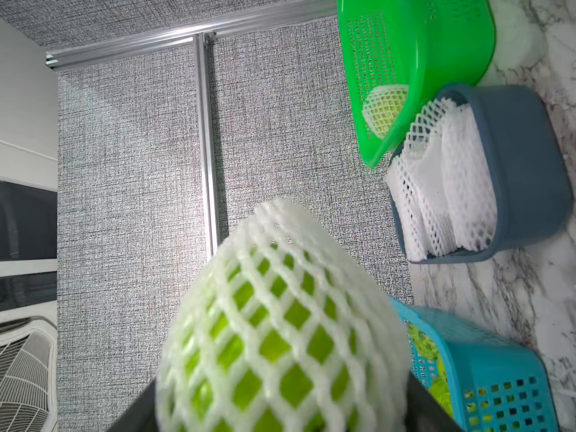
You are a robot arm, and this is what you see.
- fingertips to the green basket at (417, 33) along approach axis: 207 millimeters
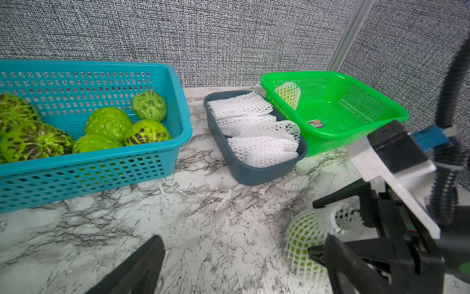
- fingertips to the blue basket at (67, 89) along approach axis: 278 millimeters
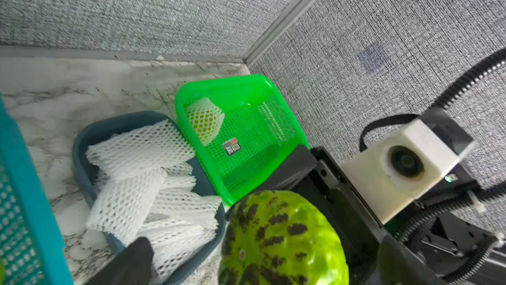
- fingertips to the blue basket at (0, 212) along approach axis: 103 millimeters
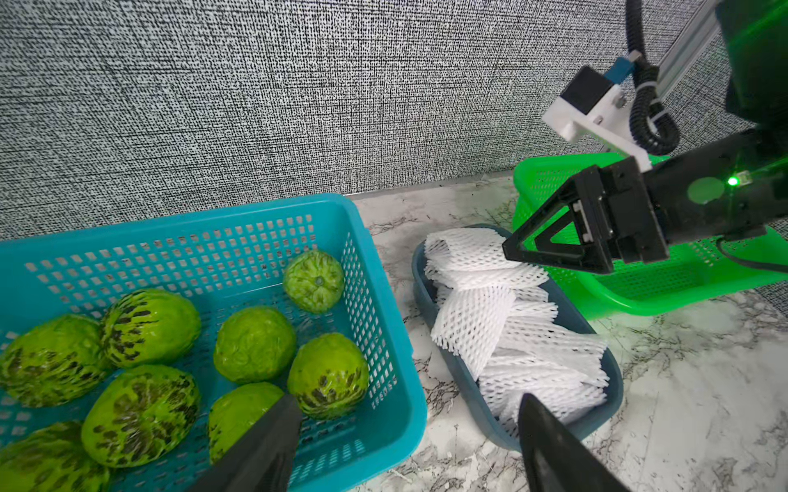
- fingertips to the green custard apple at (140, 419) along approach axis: 71 millimeters
